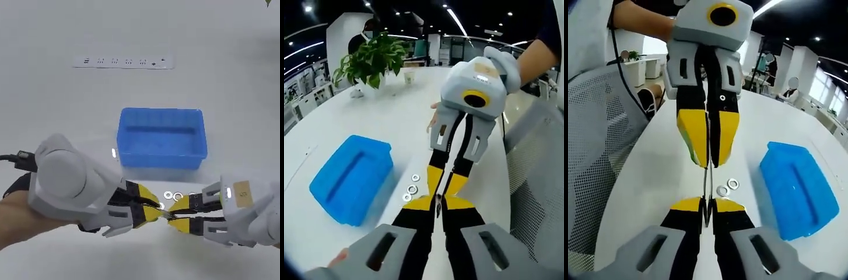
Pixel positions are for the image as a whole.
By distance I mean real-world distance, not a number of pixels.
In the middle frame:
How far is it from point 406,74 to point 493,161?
2.260ft

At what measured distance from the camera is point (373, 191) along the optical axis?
0.618 feet

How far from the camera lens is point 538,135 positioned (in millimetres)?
181

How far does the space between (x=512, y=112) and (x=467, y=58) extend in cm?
413.9

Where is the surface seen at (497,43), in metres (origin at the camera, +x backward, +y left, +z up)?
(-3.475, -3.185, 4.439)

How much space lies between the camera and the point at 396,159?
26.8cm

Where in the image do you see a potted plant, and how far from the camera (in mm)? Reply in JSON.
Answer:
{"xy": [373, 58], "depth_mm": 404}

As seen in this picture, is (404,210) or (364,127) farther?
(364,127)

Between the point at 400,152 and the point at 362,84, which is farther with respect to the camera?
the point at 362,84

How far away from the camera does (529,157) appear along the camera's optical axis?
0.633ft

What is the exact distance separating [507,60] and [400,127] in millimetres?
322

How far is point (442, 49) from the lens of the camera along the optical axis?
15.285 feet

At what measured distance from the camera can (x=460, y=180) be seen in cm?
14.7

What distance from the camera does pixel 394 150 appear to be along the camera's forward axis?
29.0 centimetres

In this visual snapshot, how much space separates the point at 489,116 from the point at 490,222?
16.5 centimetres

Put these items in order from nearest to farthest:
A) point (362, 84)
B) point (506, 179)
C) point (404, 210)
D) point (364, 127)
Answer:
1. point (404, 210)
2. point (506, 179)
3. point (364, 127)
4. point (362, 84)

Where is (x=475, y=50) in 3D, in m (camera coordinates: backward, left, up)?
(-4.183, -2.255, 4.140)

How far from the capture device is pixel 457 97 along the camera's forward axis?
11.6cm
